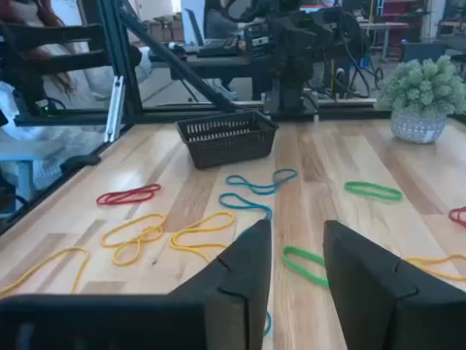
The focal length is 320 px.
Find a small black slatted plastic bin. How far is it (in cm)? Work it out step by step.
Pixel: (226, 139)
Edge pixels: (187, 145), (276, 130)
Apparent span = √((276 - 187)² + (145 - 130)²) = 90 px
Actual span ≈ 14.5 cm
Depth = focal length × actual span / apparent span = 320 × 14.5 / 90 = 51.6 cm
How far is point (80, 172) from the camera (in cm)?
50.7
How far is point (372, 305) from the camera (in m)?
0.068
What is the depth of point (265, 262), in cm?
8.5
